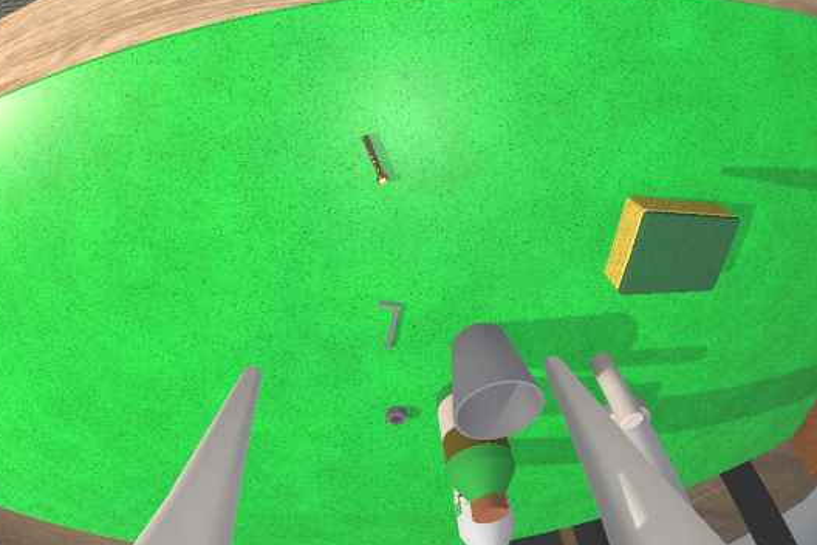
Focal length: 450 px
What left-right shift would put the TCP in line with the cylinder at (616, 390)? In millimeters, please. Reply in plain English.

The TCP must translate sideways to align with the cylinder at (616, 390), by 221 millimeters to the right.

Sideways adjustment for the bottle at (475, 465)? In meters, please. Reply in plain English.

With respect to the gripper tips, the lateral displacement of the bottle at (475, 465) is 0.076 meters to the right.

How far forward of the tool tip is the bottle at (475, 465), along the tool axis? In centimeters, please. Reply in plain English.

Depth-wise, along the approach, the bottle at (475, 465) lies in front of the fingers by 9.9 centimeters.

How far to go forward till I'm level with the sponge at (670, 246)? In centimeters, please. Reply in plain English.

To be level with the sponge at (670, 246), the gripper must still advance 16.3 centimeters.

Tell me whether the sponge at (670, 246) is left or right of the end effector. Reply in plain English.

For alignment with the sponge at (670, 246), the direction of travel is right.

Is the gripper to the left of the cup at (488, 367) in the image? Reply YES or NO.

YES

